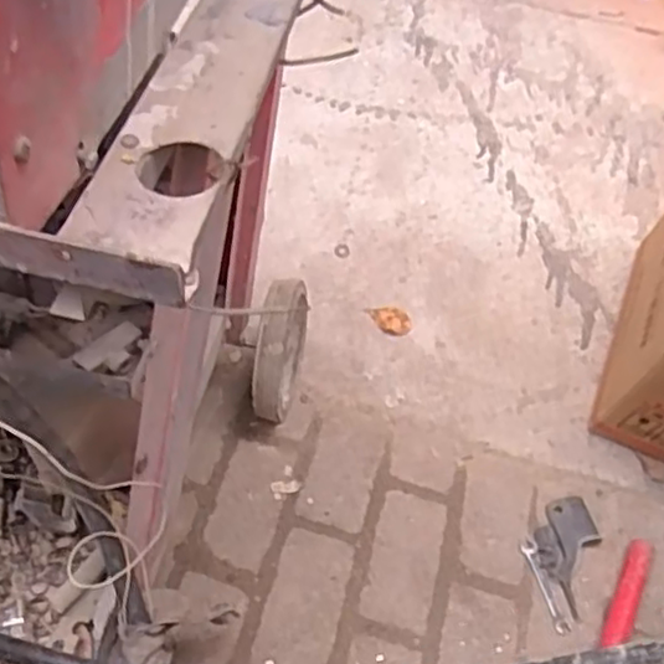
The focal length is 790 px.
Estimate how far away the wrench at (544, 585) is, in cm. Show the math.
Edge pixels: (527, 539), (570, 632)
Real size across the line of sight ≈ 12.3 cm
Size in the image = sqrt((570 - 527)^2 + (632 - 539)^2) = 102 px
Distance = focal length * real size / size in the image = 790 * 12.3 / 102 = 95.3 cm
